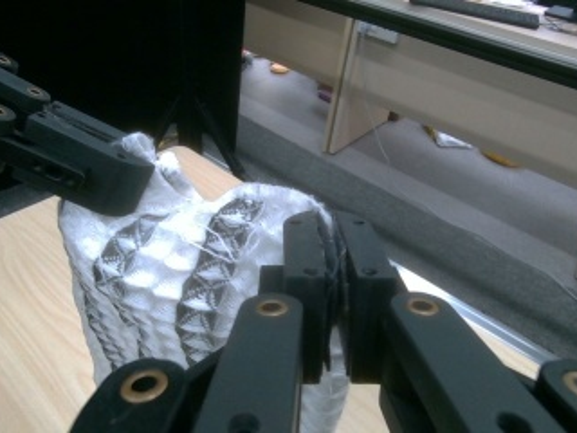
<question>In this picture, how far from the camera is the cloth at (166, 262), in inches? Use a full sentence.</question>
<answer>The distance from the camera to the cloth at (166, 262) is 4.8 inches.</answer>
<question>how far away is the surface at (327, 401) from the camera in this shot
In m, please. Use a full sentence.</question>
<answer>The camera is separated from the surface at (327, 401) by 0.109 metres.</answer>
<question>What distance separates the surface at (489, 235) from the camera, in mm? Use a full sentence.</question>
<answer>Seen from the camera, the surface at (489, 235) lies at a depth of 1613 millimetres.</answer>
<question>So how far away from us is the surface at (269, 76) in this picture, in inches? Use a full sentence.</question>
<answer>The estimated depth of the surface at (269, 76) from the camera is 101.1 inches.</answer>
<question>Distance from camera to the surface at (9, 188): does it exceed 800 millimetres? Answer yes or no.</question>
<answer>yes</answer>
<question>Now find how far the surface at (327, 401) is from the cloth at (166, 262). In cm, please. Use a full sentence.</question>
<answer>The segment joining the cloth at (166, 262) and the surface at (327, 401) has a length of 6.3 centimetres.</answer>
